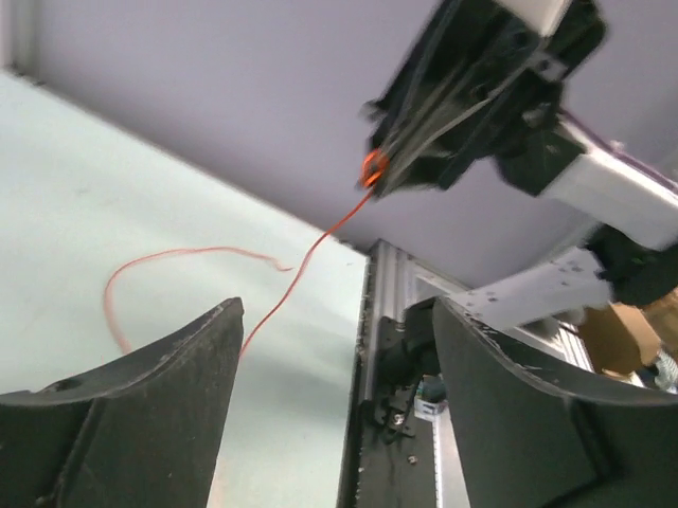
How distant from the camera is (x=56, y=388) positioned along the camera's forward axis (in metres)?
0.07

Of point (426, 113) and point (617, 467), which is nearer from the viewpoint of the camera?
point (617, 467)

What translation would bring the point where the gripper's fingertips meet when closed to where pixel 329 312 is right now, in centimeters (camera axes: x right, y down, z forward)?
(-1.9, 7.4, 53.3)

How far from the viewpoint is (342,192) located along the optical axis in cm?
83.1

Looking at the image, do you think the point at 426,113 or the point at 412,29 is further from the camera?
the point at 412,29

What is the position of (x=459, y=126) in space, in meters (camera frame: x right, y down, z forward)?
(0.069, -0.078, 0.245)

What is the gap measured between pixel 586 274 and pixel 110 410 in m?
0.52

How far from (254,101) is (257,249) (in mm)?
268

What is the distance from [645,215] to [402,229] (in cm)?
49.9

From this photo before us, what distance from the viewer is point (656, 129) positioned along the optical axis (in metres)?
0.68

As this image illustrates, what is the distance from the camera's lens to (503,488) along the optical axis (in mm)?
88

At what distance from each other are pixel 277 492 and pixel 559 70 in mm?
487

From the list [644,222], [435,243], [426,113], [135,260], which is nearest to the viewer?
[426,113]

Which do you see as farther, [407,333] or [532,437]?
[407,333]

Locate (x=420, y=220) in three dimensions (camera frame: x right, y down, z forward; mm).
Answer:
(159, -75, 851)

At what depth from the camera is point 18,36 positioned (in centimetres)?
69.4

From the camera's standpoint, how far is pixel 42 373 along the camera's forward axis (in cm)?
42.2

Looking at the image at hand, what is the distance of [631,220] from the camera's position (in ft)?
1.33

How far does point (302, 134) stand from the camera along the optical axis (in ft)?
2.51

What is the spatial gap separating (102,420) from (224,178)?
82.6 centimetres

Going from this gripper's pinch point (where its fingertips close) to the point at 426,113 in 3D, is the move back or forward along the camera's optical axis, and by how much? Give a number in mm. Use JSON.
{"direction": "forward", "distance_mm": 65}

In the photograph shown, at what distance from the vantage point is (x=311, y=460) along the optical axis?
50.4 cm

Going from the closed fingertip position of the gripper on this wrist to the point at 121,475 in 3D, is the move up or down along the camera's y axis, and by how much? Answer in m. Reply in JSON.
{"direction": "down", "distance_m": 0.019}

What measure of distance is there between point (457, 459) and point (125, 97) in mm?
839

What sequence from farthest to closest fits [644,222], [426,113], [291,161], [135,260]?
[291,161] > [135,260] > [644,222] > [426,113]

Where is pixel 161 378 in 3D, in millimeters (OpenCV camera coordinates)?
(-37, 25, 83)

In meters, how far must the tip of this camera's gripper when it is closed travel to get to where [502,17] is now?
0.18
